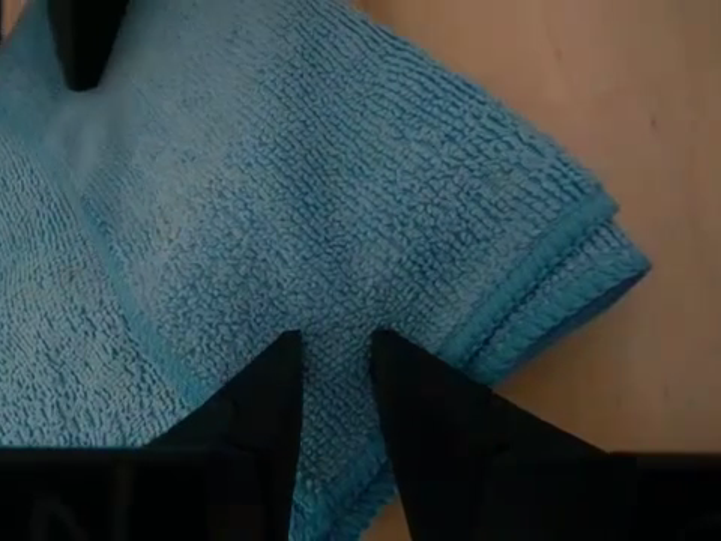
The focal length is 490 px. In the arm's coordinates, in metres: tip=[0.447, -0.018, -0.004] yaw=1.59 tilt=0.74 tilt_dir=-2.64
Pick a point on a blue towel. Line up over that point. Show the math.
Blue towel: pixel (338, 383)
Spot straight below the gripper: (349, 360)
Gap right in the image ≈ -0.001 m
Gap up in the image ≈ -0.006 m
Image right, in the arm's axes = (cos(yaw), sin(yaw)) = (cos(1.59), sin(1.59)) = (-0.019, 1.000)
Image up, in the arm's axes = (-sin(yaw), cos(yaw)) = (-1.000, -0.019)
Move = gap right · image right + gap up · image up = -0.001 · (-0.019, 1.000) + (-0.006) · (-1.000, -0.019) = (0.006, -0.001) m
New position = tip + move = (0.447, -0.018) + (0.006, -0.001) = (0.453, -0.019) m
Distance to move = √(0.006² + (-0.001)²) = 0.006 m
Lined up before moving (within 0.02 m)? 0.006 < 0.02, so yes
